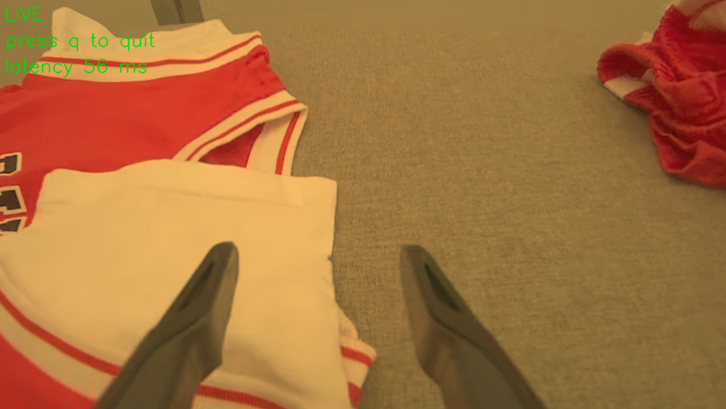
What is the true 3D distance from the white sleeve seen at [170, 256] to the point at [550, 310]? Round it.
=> approximately 14 centimetres
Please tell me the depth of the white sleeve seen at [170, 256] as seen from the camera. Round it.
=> approximately 15 centimetres
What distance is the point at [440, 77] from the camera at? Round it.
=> approximately 27 centimetres
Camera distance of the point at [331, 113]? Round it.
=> approximately 24 centimetres
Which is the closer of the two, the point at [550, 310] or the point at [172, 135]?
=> the point at [550, 310]
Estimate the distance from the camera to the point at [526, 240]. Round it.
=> approximately 18 centimetres
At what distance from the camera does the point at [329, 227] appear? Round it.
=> approximately 17 centimetres
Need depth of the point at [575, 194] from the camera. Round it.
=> approximately 20 centimetres
